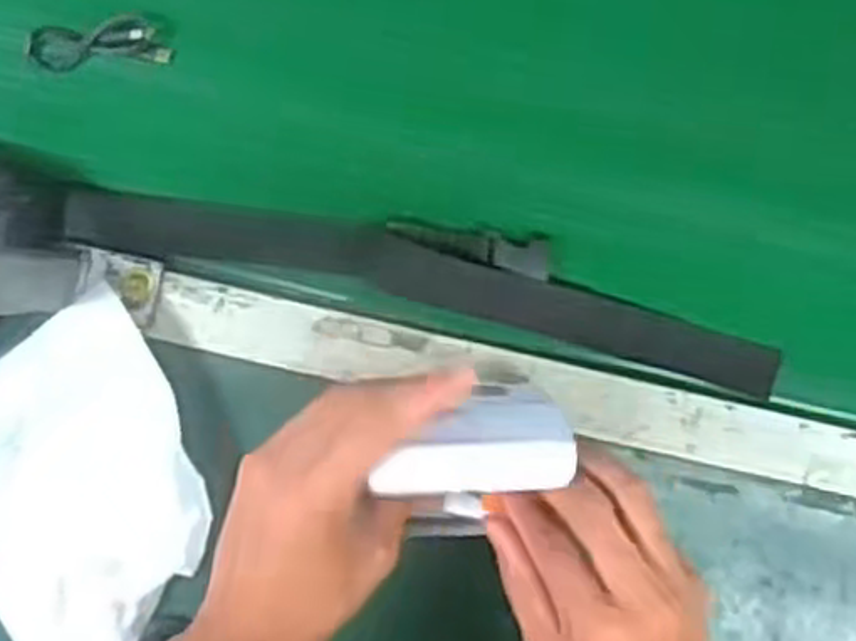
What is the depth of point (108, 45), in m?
0.657
